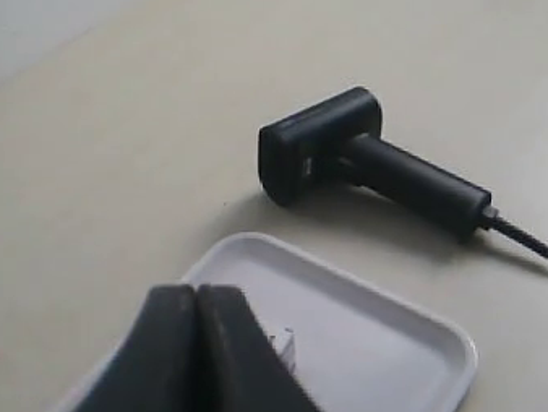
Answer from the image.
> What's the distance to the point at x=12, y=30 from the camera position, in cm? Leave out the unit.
76.4
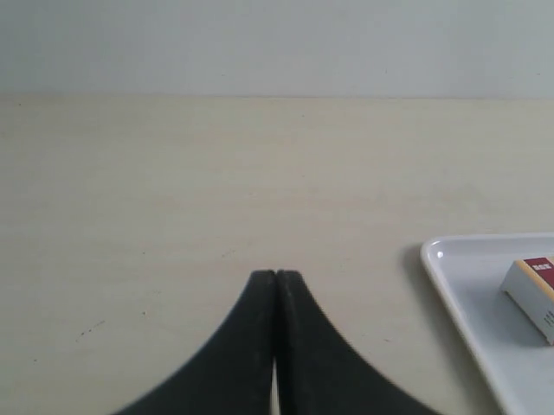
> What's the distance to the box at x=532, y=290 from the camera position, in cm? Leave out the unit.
32.1
